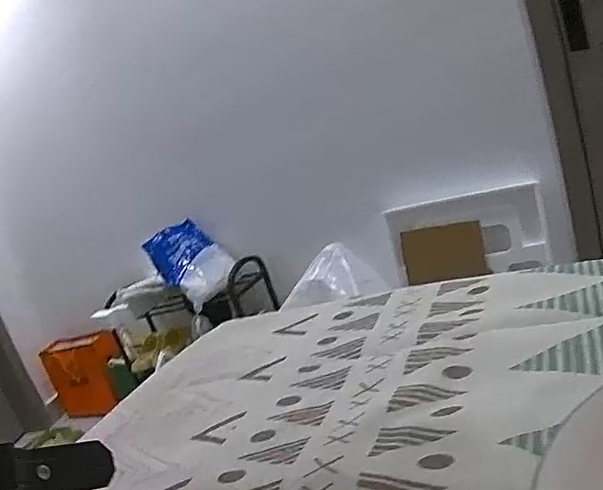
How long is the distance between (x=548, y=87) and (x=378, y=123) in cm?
49.6

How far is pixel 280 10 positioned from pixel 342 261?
2.597 feet

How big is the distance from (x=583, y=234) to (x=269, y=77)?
1.054 m

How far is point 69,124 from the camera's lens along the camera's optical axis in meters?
2.284

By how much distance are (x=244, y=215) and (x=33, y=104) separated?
1.096 meters

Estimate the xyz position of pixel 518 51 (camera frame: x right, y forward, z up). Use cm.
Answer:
(55.0, 153.8, 54.0)

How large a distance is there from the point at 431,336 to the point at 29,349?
269.7 cm

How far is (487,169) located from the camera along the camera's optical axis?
5.495 ft

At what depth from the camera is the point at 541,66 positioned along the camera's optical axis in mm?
1520

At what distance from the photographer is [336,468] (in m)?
0.318

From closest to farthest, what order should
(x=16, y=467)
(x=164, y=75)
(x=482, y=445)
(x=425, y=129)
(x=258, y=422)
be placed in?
1. (x=16, y=467)
2. (x=482, y=445)
3. (x=258, y=422)
4. (x=425, y=129)
5. (x=164, y=75)

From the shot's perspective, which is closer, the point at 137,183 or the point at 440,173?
the point at 440,173

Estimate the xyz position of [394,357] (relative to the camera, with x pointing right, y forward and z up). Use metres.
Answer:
(0.067, 0.439, -0.082)

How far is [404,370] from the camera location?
412 mm

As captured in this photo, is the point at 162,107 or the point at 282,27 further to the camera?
the point at 162,107

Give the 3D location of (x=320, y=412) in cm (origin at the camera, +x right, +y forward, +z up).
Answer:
(1.1, 39.9, -11.0)

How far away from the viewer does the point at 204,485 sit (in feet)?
1.158

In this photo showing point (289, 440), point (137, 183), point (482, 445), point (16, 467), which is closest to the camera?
point (16, 467)

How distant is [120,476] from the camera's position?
411mm

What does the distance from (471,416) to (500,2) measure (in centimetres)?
147.3

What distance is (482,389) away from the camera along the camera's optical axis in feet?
1.145

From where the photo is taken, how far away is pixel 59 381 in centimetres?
257.3

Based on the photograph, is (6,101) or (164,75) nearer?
(164,75)
